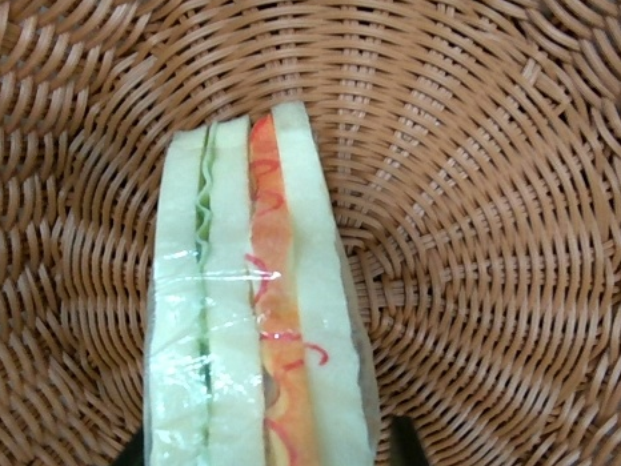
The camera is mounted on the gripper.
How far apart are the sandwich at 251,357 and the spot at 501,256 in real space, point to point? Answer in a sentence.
It's about 11.4 centimetres.
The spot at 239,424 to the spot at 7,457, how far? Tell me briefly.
Estimated: 12.7 centimetres.
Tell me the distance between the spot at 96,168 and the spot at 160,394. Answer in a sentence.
My estimate is 11.0 centimetres.
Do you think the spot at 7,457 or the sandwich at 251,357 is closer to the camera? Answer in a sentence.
The sandwich at 251,357 is closest.
